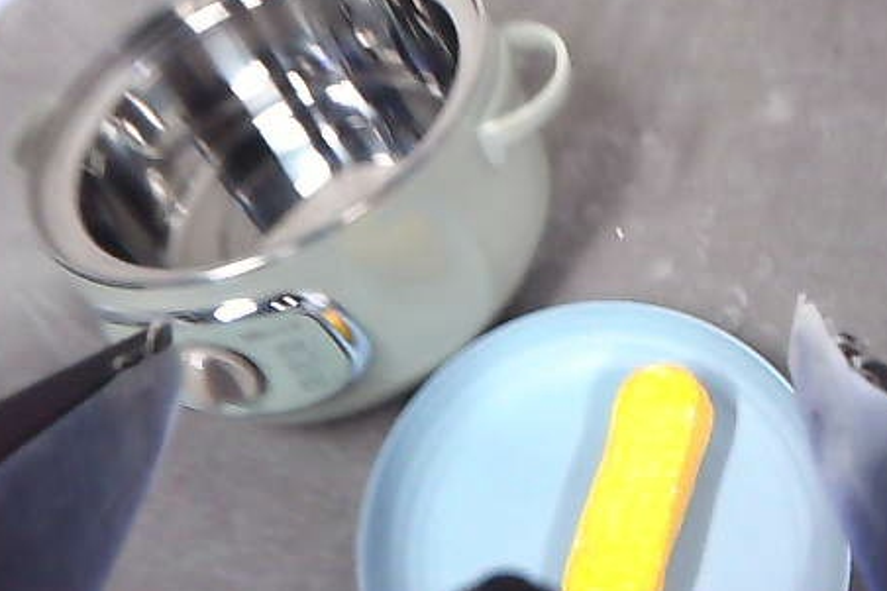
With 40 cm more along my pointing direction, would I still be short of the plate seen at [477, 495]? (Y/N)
N
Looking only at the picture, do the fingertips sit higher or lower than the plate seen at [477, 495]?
higher
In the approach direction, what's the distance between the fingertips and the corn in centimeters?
15.7
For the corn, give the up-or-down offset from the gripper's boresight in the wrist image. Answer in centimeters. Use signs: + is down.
16.9
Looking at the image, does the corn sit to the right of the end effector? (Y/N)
Y
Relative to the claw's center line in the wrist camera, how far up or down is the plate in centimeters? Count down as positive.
20.5
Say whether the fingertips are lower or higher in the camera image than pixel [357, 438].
higher
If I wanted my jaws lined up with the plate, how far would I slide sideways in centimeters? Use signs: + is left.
0.6
